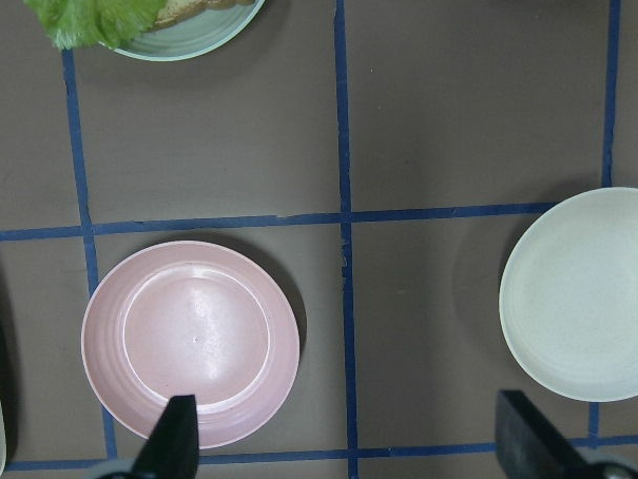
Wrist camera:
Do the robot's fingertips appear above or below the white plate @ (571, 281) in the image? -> below
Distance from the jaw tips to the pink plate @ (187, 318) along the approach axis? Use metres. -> approx. 0.308 metres
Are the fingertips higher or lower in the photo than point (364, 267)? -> lower
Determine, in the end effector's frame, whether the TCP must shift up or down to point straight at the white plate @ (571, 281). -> down
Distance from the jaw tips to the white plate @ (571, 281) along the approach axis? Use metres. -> approx. 0.304 metres
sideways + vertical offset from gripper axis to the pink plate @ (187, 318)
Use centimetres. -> 13.0 centimetres left, then 6.6 centimetres down
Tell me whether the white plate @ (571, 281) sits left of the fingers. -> nope
